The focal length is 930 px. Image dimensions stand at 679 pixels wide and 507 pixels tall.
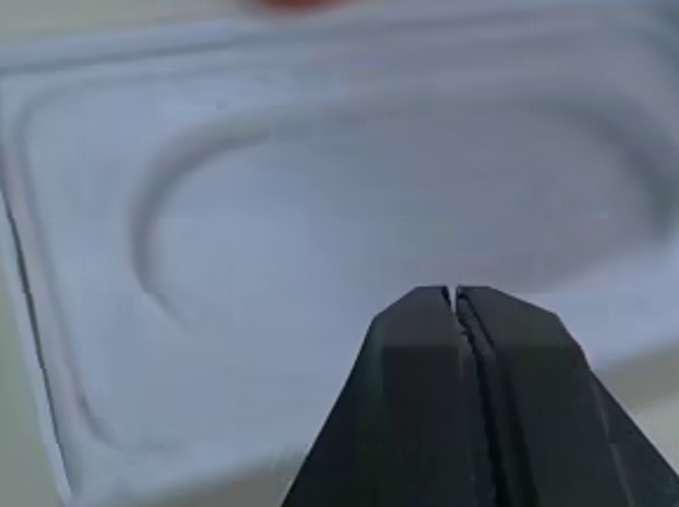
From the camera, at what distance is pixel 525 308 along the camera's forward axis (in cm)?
8.8

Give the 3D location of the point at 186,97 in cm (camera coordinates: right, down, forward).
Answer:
(-3.6, -3.7, 22.1)

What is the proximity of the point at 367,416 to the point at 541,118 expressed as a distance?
184 millimetres

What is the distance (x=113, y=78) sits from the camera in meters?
0.220

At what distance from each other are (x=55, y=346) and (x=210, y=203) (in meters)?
0.046

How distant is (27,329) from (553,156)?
0.133m

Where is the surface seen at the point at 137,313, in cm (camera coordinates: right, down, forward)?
(-4.1, 1.2, 19.2)

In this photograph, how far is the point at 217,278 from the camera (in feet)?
0.652

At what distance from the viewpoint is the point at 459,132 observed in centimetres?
23.3

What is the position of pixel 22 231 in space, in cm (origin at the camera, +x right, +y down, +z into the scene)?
(-6.6, -0.5, 19.6)

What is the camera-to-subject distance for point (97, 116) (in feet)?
0.702

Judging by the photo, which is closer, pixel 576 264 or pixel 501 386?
pixel 501 386

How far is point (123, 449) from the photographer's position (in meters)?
0.177

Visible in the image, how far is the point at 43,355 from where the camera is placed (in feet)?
0.602

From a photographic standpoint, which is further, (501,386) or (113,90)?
(113,90)

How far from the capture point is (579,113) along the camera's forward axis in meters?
0.246

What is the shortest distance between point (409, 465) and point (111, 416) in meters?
0.125

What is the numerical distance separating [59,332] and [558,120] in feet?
0.446

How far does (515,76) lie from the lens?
0.246m

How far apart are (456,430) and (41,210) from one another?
5.94 inches
